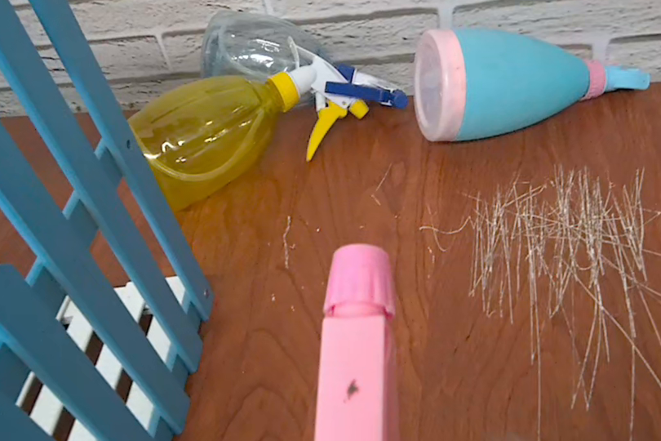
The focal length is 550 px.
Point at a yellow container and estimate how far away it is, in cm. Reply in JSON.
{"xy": [205, 130], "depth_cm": 46.1}
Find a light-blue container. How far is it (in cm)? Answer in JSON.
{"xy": [493, 78], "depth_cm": 41.9}
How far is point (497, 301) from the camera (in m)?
0.368
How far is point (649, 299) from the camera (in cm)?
34.9
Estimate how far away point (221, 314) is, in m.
0.401
